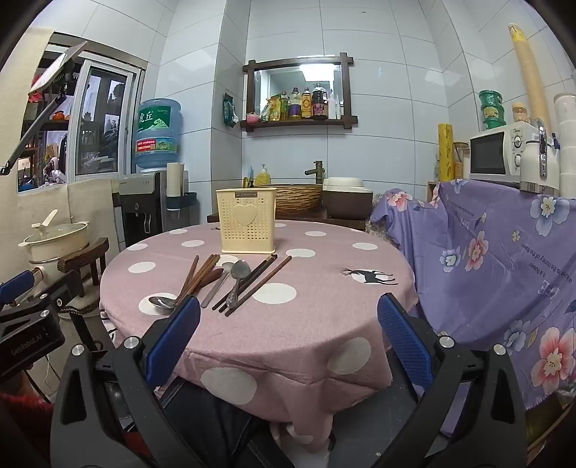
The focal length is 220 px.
how far away is the surface at (x=459, y=228) from the camera in this shot
81cm
Camera-to-surface at (x=201, y=409) range?
20cm
farther from camera: the surface at (x=436, y=276) than the surface at (x=192, y=260)? Answer yes or no.
yes
Depth reading at the surface at (x=327, y=129)?
132cm
How far from the camera would you say the surface at (x=322, y=44) is?
115cm
Work out how far the surface at (x=306, y=309) is from the camera's viewpoint.
30cm
